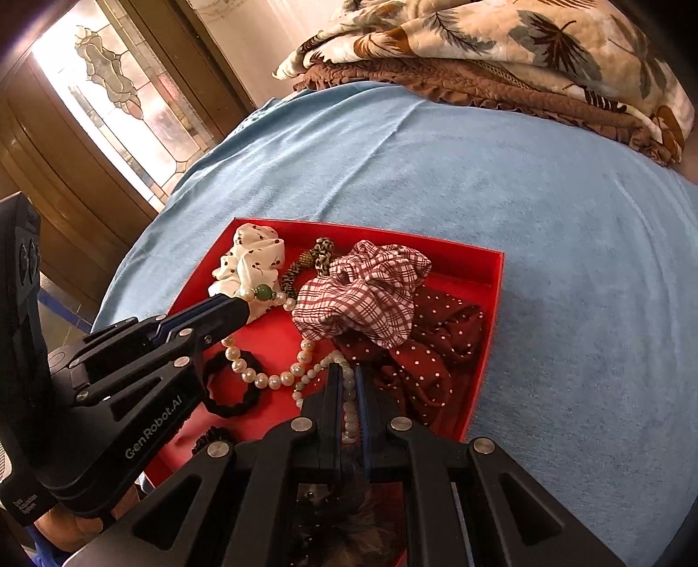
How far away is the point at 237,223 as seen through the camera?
0.239 meters

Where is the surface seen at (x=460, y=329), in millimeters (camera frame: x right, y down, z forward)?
(59, 15, 128)

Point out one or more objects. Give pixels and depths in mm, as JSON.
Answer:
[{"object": "red tray", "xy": [493, 305], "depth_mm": 128}, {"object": "green bead", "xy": [263, 293], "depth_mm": 182}]

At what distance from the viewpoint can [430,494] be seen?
0.049 m

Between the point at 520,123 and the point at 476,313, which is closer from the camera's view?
the point at 476,313

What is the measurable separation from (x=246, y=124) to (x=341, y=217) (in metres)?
0.503

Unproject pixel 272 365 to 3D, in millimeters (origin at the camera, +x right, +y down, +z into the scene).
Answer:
(-50, 45, 181)

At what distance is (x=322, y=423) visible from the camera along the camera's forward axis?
0.269 feet

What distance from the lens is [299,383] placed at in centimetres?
16.2

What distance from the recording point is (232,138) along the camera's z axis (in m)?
0.463

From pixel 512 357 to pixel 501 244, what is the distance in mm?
90

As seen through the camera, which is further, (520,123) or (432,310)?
(520,123)

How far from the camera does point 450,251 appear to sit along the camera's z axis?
0.515 feet

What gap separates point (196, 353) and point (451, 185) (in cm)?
24.8

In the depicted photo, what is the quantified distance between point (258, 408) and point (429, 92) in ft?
1.646

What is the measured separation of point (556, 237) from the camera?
0.533 feet

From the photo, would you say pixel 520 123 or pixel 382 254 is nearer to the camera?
pixel 382 254

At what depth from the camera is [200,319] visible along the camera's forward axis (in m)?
0.127
